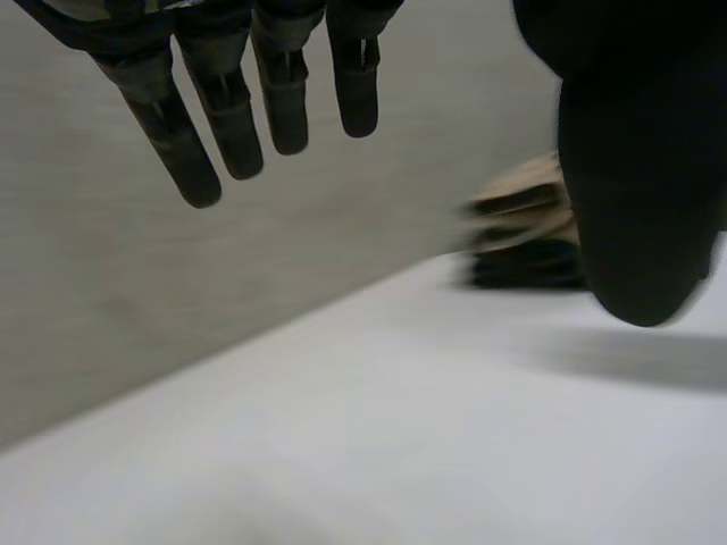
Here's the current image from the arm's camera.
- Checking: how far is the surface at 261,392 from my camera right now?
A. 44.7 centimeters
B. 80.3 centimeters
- A. 44.7 centimeters
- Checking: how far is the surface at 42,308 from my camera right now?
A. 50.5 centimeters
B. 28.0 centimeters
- A. 50.5 centimeters
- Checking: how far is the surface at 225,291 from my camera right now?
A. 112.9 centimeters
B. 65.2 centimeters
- B. 65.2 centimeters
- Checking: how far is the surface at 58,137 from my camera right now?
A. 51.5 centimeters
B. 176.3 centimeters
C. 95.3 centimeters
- A. 51.5 centimeters
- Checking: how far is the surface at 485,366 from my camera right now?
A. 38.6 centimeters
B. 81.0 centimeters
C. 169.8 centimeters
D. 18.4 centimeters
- A. 38.6 centimeters
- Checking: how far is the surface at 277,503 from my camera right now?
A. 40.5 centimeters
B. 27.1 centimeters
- B. 27.1 centimeters
